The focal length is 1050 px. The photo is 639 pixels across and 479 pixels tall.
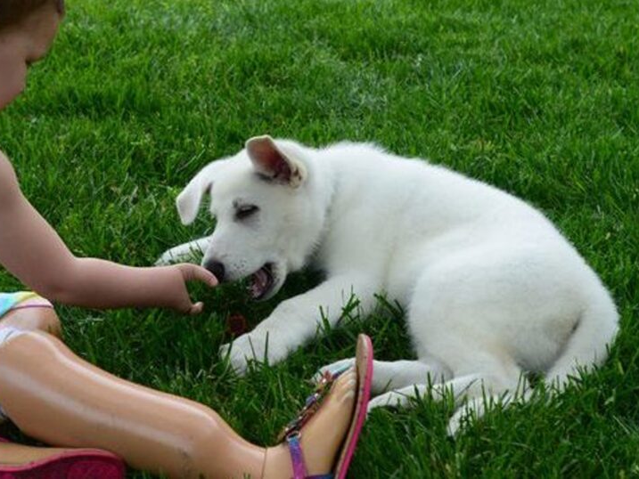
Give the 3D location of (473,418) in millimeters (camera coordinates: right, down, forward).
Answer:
(383, 447, 2627)

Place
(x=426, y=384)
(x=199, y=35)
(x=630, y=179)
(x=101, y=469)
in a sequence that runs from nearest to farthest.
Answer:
(x=101, y=469)
(x=426, y=384)
(x=630, y=179)
(x=199, y=35)

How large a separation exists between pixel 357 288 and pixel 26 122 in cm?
205

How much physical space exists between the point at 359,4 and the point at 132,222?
3745 millimetres

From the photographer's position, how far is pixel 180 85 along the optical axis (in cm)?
533

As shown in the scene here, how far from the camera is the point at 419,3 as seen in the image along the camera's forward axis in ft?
24.2

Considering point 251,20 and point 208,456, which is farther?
point 251,20

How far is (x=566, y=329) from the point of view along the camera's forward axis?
301 centimetres

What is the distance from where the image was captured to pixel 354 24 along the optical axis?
663 cm

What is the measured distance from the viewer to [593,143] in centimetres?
471

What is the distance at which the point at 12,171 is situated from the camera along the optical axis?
8.18 feet

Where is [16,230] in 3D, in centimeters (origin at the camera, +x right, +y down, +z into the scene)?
(-73, -2, 251)

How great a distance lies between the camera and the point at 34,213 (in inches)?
101

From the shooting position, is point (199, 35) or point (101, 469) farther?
point (199, 35)

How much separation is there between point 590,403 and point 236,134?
2.48 m

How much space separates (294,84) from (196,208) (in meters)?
2.09

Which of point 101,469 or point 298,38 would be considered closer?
point 101,469

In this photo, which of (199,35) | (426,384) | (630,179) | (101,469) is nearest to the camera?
(101,469)

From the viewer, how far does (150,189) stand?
4333mm

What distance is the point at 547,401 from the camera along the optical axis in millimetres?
2767

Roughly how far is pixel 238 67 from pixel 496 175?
1744 millimetres

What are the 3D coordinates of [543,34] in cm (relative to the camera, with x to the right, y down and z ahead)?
(140, -129, 665)

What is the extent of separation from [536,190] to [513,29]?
8.73 ft
